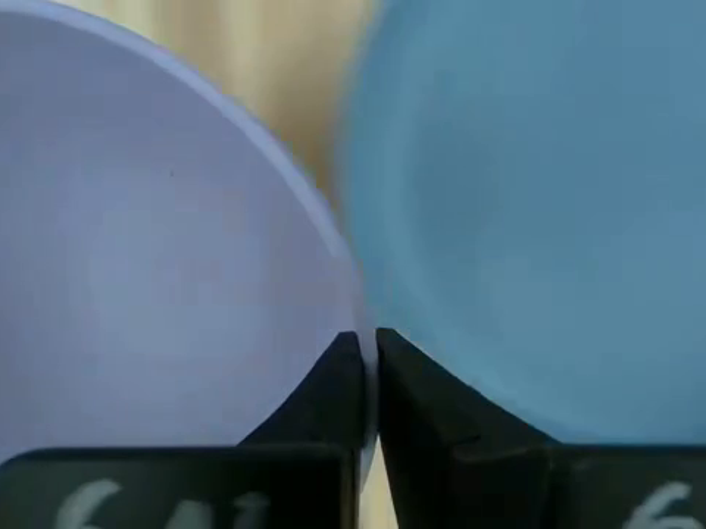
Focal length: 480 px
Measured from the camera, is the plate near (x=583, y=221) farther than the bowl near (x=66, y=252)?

Yep

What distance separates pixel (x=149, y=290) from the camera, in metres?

Approximately 0.135 metres

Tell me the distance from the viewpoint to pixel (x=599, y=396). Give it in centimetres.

Approximately 21.3 centimetres

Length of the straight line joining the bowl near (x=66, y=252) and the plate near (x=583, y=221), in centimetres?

Approximately 18.6 centimetres

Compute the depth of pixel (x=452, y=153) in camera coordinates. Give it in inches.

Approximately 7.8 inches

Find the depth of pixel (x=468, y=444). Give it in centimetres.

Approximately 5.9 centimetres

